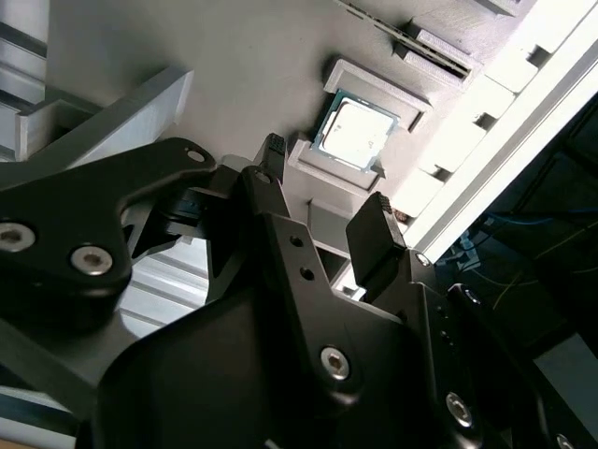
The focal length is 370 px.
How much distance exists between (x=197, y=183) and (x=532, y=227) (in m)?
1.367

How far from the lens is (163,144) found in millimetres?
107

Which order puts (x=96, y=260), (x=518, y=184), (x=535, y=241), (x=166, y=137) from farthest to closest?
(x=535, y=241)
(x=518, y=184)
(x=166, y=137)
(x=96, y=260)

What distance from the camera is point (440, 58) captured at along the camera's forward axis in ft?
0.562

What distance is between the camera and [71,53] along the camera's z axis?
7.87 inches

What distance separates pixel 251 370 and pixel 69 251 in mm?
38

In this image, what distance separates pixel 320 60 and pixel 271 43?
0.027m

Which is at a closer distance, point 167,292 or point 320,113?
point 320,113

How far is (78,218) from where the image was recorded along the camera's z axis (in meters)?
0.071

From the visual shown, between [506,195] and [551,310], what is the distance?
0.624 metres

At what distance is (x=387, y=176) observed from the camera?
0.764 ft

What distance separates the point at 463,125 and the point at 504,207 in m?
1.106

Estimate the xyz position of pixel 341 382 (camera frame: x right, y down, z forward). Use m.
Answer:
(0.007, 0.027, 0.063)

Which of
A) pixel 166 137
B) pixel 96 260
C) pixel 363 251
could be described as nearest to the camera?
pixel 96 260

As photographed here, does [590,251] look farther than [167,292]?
Yes

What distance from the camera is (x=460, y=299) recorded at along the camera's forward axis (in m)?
0.114

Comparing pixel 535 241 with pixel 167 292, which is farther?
pixel 535 241

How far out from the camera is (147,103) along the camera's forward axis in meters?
0.157

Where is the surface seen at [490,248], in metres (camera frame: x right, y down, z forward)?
(0.667, 0.090, 1.274)

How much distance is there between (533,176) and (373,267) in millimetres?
1201

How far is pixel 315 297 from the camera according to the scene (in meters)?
0.077

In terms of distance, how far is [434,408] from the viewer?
0.067 m

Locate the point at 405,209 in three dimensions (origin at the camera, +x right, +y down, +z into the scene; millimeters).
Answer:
(74, -9, 254)
